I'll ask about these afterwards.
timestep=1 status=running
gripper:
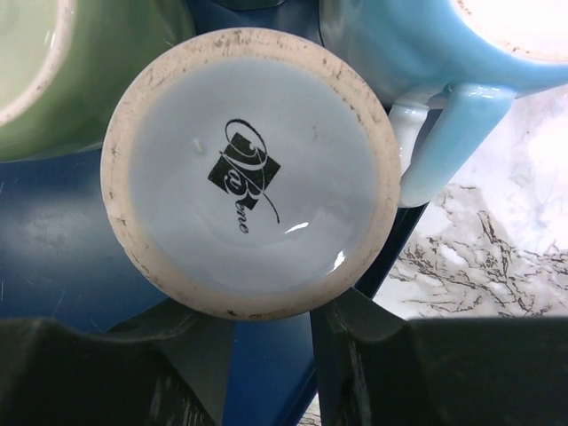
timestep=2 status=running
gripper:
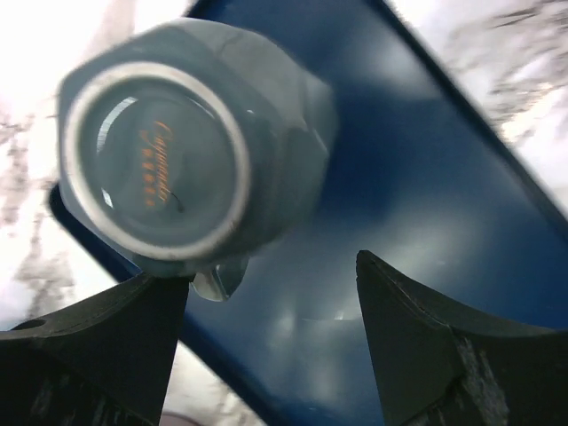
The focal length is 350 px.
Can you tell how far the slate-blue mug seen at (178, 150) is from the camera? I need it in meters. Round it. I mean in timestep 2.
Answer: 0.09 m
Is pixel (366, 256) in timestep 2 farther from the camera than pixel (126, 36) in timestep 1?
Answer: yes
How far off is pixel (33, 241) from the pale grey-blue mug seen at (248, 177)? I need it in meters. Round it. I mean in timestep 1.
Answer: 0.15 m
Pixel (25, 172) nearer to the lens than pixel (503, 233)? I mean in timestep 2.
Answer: no
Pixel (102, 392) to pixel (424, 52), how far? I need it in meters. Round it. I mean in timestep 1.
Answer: 0.10 m
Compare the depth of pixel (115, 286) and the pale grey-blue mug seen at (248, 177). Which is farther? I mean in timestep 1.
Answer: pixel (115, 286)
